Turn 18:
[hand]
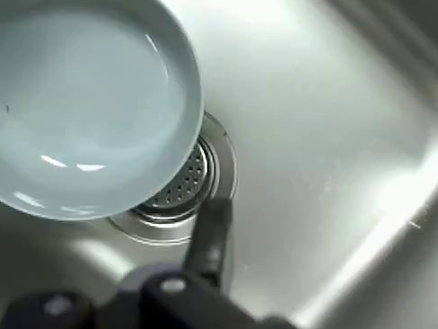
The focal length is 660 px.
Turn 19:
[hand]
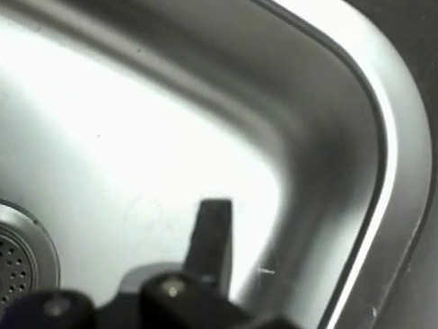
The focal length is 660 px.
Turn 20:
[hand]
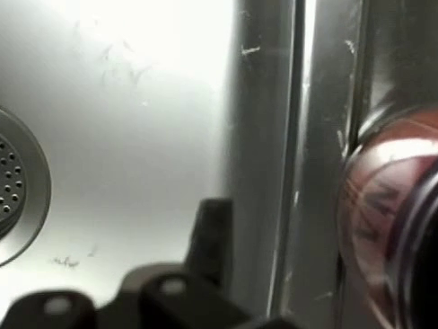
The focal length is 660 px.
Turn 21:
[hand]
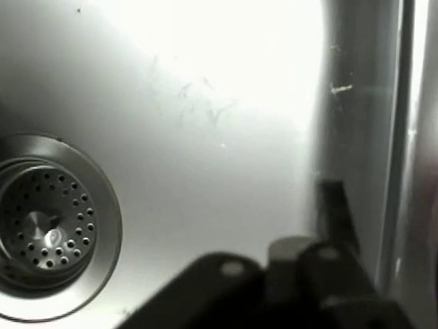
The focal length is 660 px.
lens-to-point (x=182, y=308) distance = 11.0 cm
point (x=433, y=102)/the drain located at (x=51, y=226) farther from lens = the drain located at (x=51, y=226)
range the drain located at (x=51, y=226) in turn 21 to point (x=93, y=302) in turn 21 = 5.4 cm
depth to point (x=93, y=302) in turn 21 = 42.3 cm
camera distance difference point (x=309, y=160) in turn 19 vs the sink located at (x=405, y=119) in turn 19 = 12.6 cm
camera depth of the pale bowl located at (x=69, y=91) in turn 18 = 52.8 cm
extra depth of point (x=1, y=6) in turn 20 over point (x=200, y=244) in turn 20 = 29.7 cm
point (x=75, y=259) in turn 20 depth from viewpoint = 45.4 cm
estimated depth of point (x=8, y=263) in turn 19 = 50.2 cm
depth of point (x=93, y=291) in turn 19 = 50.4 cm
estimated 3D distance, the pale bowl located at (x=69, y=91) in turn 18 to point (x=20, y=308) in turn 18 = 43.3 cm
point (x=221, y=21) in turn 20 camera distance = 42.6 cm
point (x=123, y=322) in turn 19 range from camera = 11.7 cm
